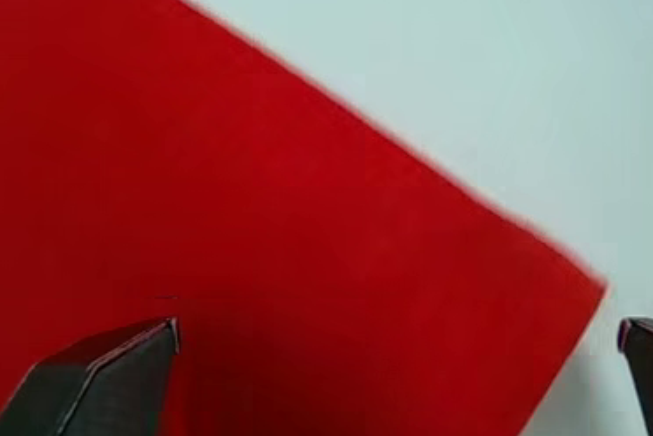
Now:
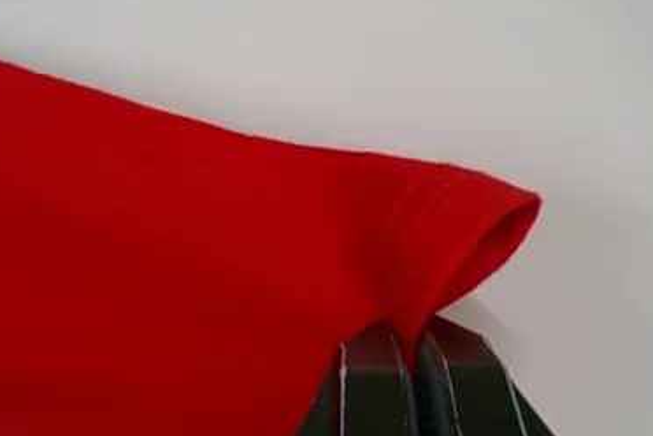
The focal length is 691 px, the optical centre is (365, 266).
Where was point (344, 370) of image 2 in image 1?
on the gripper
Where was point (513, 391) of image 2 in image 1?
on the gripper
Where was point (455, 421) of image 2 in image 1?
on the gripper
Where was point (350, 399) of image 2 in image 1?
on the gripper
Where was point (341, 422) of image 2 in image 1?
on the gripper
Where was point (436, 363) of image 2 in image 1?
on the gripper
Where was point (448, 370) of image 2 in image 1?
on the gripper
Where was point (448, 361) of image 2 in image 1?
on the gripper
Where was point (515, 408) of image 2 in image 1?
on the gripper
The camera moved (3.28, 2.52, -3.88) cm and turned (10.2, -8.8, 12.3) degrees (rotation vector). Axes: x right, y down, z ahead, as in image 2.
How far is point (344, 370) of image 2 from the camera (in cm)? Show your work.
Match in image 1: it moves with the camera, so can't triangulate
Estimated depth ~ 7.4 cm
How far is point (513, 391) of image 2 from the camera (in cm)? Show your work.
Match in image 1: it moves with the camera, so can't triangulate
Estimated depth ~ 7.1 cm
